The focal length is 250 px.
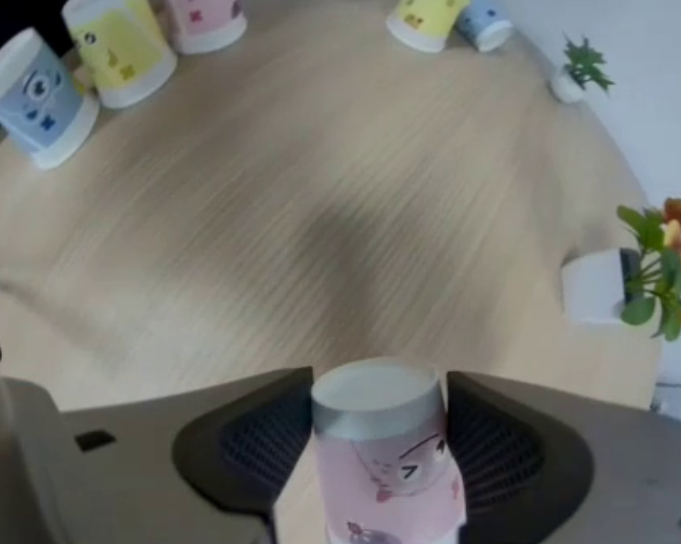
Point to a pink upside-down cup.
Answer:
[388, 495]

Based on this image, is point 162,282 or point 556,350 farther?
point 556,350

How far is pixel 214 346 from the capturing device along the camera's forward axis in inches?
5.72

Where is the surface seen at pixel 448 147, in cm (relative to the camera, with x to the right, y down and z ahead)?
(9.5, -11.1, 18.7)

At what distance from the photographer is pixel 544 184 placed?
205mm

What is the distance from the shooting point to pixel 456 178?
0.184m

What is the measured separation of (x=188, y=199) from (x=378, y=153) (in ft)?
0.466

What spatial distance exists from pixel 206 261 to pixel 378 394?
0.129 metres

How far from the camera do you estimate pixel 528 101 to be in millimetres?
222

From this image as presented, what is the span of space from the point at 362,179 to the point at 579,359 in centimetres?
29.5

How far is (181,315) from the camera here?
14.4cm

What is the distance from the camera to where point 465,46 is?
21.4cm

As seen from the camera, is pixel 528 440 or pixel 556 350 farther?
pixel 556 350

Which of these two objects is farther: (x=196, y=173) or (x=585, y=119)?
(x=585, y=119)

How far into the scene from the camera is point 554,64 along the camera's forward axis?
0.878 ft

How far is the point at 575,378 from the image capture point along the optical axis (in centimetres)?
18.5

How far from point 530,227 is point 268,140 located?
0.811 ft

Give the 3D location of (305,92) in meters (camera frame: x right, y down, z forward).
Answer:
(-0.033, -0.146, 0.171)
